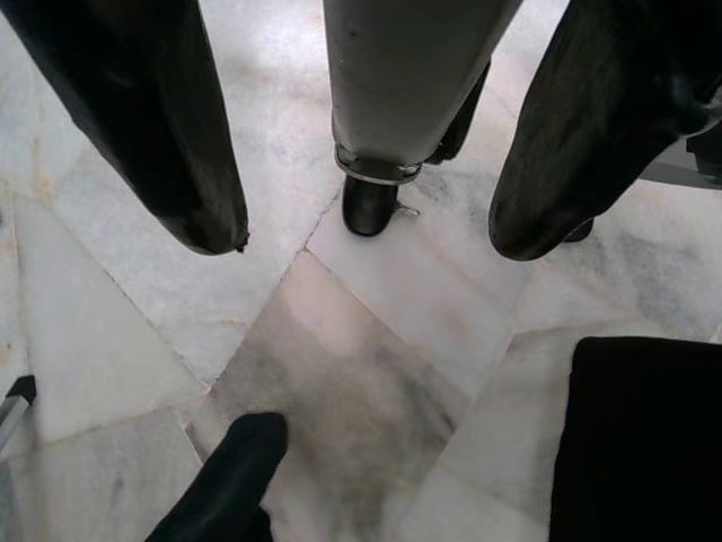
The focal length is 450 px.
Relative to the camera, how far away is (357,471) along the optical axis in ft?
1.98

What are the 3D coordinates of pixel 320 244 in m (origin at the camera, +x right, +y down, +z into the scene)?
(-0.053, -0.050, 0.614)

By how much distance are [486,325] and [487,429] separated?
0.460 feet

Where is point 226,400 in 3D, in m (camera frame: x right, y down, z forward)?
(-0.178, 0.159, 0.603)

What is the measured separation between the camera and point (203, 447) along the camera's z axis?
0.60m

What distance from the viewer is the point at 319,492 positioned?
0.60 meters

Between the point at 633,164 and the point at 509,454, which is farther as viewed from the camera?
the point at 509,454

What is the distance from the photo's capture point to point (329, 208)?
2.022ft

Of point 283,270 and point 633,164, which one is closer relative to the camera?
point 633,164

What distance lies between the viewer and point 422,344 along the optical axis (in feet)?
2.01

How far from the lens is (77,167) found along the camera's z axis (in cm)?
62.1

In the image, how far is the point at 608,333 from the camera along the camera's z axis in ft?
2.02

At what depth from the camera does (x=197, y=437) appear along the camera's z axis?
1.969ft

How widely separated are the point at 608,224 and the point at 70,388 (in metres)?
0.77

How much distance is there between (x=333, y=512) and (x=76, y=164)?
59.1 centimetres

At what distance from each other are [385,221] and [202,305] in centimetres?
27.0

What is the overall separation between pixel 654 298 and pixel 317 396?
484 millimetres

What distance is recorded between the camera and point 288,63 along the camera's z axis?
0.62 metres

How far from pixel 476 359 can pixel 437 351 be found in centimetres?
5.5

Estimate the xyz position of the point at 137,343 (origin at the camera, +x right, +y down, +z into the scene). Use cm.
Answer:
(-30.0, 8.4, 60.7)

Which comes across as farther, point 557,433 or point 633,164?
point 557,433
